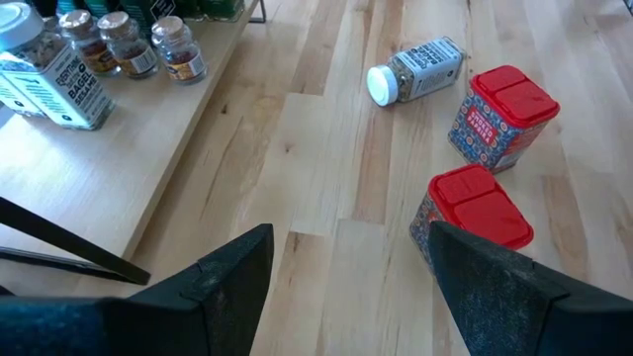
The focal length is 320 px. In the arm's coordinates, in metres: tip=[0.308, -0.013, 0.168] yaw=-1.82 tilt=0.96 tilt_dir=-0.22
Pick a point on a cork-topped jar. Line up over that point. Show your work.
Cork-topped jar: pixel (77, 25)
Going straight down, the gripper lands at: (341, 332)
Offset right in the picture ≈ -0.257 m
Offset up in the picture ≈ 0.268 m
Picture right, in the arm's axes = (cos(yaw), sin(yaw)) = (cos(-1.82), sin(-1.82)) = (-0.247, -0.969)
Picture up, in the arm's axes = (-sin(yaw), cos(yaw)) = (0.969, -0.247)
Move = offset right × picture right + offset up × picture up = -0.257 × (-0.247, -0.969) + 0.268 × (0.969, -0.247) = (0.323, 0.183) m
Target = tip + move = (0.308, -0.013) + (0.323, 0.183) = (0.631, 0.170) m
Length of the move = √(0.323² + 0.183²) = 0.371 m
Lined up to begin with (within 0.02 m)? 0.371 ≥ 0.02, so no
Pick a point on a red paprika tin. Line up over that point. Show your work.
Red paprika tin: pixel (508, 109)
Going straight down, the gripper lands at: (341, 332)
Offset right in the picture ≈ 0.144 m
Offset up in the picture ≈ 0.152 m
Picture right, in the arm's axes = (cos(yaw), sin(yaw)) = (cos(-1.82), sin(-1.82)) = (-0.247, -0.969)
Picture up, in the arm's axes = (-sin(yaw), cos(yaw)) = (0.969, -0.247)
Move = offset right × picture right + offset up × picture up = 0.144 × (-0.247, -0.969) + 0.152 × (0.969, -0.247) = (0.112, -0.177) m
Target = tip + move = (0.308, -0.013) + (0.112, -0.177) = (0.420, -0.190) m
Length of the move = √(0.112² + (-0.177)²) = 0.209 m
Lined up to begin with (within 0.02 m)? 0.209 ≥ 0.02, so no
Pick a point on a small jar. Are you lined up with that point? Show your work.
Small jar: pixel (176, 44)
Going straight down, the gripper lands at: (341, 332)
Offset right in the picture ≈ -0.152 m
Offset up in the picture ≈ 0.242 m
Picture right, in the arm's axes = (cos(yaw), sin(yaw)) = (cos(-1.82), sin(-1.82)) = (-0.247, -0.969)
Picture up, in the arm's axes = (-sin(yaw), cos(yaw)) = (0.969, -0.247)
Move = offset right × picture right + offset up × picture up = -0.152 × (-0.247, -0.969) + 0.242 × (0.969, -0.247) = (0.272, 0.088) m
Target = tip + move = (0.308, -0.013) + (0.272, 0.088) = (0.580, 0.075) m
Length of the move = √(0.272² + 0.088²) = 0.286 m
Lined up (within 0.02 m)? 0.286 ≥ 0.02, so no
